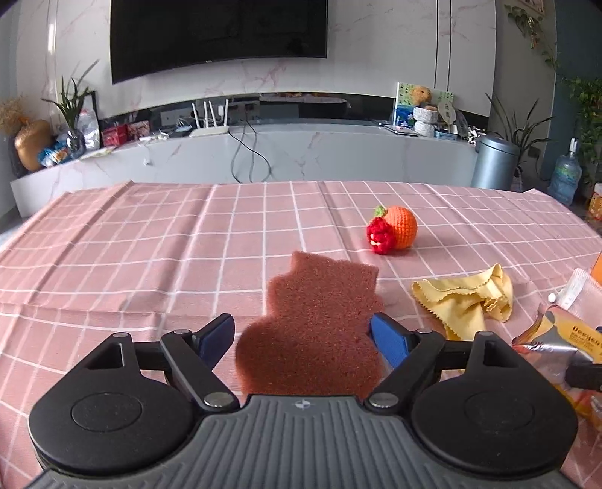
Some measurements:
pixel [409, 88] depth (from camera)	1341 mm
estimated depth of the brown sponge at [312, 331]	147 mm
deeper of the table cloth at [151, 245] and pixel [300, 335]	the table cloth at [151, 245]
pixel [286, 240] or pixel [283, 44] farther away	pixel [283, 44]
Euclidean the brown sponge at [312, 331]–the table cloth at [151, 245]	221 mm
